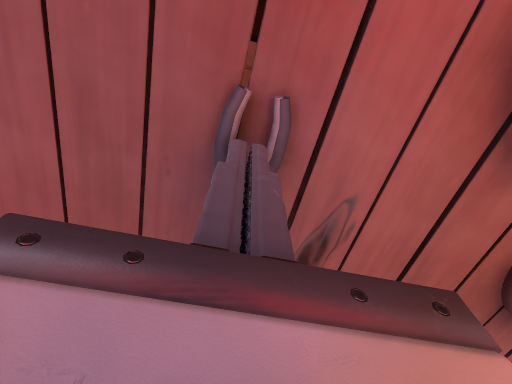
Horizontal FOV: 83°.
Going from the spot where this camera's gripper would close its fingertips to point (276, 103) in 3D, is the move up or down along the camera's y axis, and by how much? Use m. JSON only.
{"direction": "up", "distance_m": 0.038}

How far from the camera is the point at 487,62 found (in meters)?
0.200

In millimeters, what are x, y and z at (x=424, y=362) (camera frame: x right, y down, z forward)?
(36, 37, 62)

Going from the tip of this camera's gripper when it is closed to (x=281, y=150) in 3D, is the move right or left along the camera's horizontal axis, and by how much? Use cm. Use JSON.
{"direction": "right", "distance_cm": 2.6}

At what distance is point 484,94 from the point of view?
0.691ft

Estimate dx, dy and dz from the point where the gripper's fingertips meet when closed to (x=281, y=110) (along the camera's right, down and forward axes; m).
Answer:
(0.025, -0.033, -0.002)

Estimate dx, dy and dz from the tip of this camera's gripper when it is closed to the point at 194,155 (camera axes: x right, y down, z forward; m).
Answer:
(-0.043, -0.005, 0.028)

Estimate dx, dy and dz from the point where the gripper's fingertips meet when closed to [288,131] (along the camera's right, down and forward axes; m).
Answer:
(0.031, -0.020, 0.006)

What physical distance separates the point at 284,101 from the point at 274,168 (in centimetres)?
5.1

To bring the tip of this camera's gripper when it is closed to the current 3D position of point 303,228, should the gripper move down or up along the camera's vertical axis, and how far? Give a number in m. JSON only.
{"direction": "down", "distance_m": 0.059}

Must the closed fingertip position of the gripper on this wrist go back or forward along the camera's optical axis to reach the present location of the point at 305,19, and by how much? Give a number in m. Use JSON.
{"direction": "back", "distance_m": 0.020}

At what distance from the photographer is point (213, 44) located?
0.637 ft

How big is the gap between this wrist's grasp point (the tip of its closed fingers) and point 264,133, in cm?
3.2

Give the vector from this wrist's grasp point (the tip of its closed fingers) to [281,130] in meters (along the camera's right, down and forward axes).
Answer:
(0.026, -0.020, 0.004)

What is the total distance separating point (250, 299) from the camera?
0.067 m

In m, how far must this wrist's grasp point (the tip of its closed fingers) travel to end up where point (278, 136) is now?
0.029

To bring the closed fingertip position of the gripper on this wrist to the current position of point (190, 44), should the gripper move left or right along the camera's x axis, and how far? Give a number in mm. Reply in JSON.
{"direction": "left", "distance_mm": 37}

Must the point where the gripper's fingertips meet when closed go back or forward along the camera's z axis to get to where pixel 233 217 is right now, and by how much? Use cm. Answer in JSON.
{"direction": "back", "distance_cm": 9.3}
